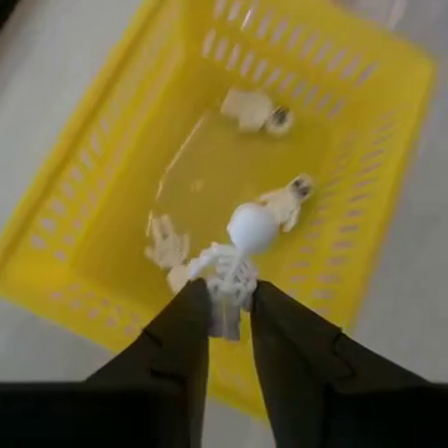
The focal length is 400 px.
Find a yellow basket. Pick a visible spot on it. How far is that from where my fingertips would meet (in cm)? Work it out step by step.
Where the fingertips would meet: at (231, 298), depth ≈ 11.0 cm
Yellow basket: at (103, 187), depth ≈ 17.2 cm
Forward = object depth − fingertip depth = 17.2 − 11.0 = 6.2 cm
Right of the fingertips ≈ -4.9 cm
Down from the fingertips ≈ -3.6 cm
Distance = √(forward² + right² + down²) = √(6.2² + (-4.9)² + (-3.6)²) = 8.7 cm
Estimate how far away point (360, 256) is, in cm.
13.9
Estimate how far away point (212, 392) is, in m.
0.123
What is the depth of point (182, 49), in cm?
19.2
